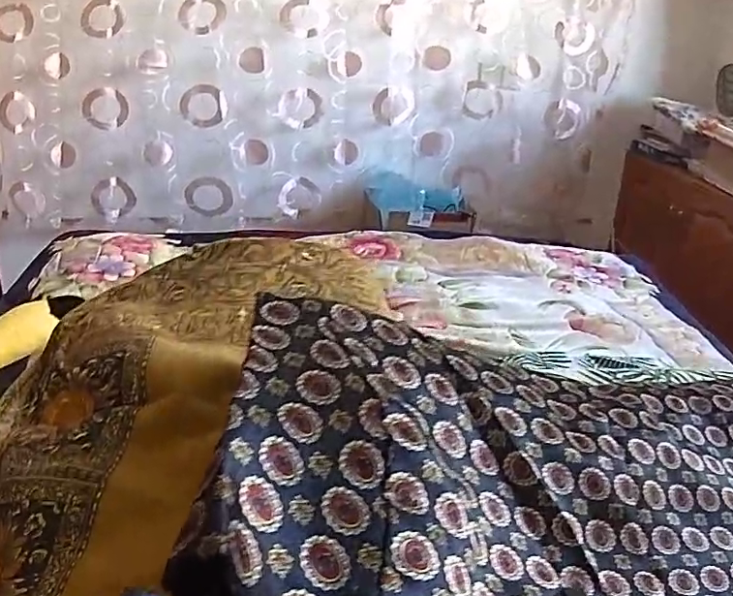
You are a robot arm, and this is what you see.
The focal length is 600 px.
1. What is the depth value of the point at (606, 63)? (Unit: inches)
About 80.2 inches.
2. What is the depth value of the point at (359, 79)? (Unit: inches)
About 77.3 inches.
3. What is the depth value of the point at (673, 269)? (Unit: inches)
About 77.7 inches.
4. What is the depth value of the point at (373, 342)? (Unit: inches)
About 9.2 inches.
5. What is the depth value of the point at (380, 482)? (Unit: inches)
About 7.0 inches.
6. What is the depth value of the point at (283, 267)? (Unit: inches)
About 13.9 inches.
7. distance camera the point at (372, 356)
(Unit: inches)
About 8.9 inches.
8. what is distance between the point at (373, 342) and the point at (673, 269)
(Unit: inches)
About 81.3 inches.
